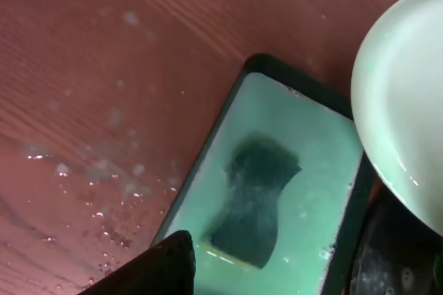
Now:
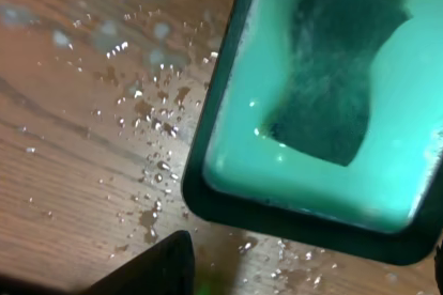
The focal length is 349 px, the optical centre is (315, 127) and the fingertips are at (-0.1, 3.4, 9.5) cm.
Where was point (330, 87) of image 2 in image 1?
[252, 208]
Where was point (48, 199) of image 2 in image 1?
out of view
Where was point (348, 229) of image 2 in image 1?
out of view
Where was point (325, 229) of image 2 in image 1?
out of view
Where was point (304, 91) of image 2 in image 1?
[234, 212]
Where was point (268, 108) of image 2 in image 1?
[207, 224]
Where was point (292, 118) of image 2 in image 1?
[225, 229]
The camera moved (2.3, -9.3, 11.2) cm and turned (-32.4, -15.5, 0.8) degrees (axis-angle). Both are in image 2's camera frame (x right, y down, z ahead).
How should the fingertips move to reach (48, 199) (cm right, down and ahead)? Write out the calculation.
In image 1: out of view, so can't triangulate
Depth by eye ≈ 25.2 cm
Right of the camera ≈ -19.6 cm
Down from the camera ≈ 5.3 cm
From the fingertips = (right, down, depth) − fingertips = (-19.6, 5.3, 25.2) − (-0.1, 3.4, 9.5) = (-19.5, 1.9, 15.7) cm
Would closing now pinch that exact spot? no
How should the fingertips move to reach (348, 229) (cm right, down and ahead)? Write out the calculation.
In image 1: out of view, so can't triangulate
Depth by eye ≈ 27.9 cm
Right of the camera = (x − centre x) × depth / focal length = (348 − 315) × 27.9 / 349 = 2.6 cm
Down from the camera = (y − centre y) × depth / focal length = (229 − 127) × 27.9 / 349 = 8.2 cm
From the fingertips = (right, down, depth) − fingertips = (2.6, 8.2, 27.9) − (-0.1, 3.4, 9.5) = (2.7, 4.8, 18.4) cm
Would closing now pinch that exact spot? no
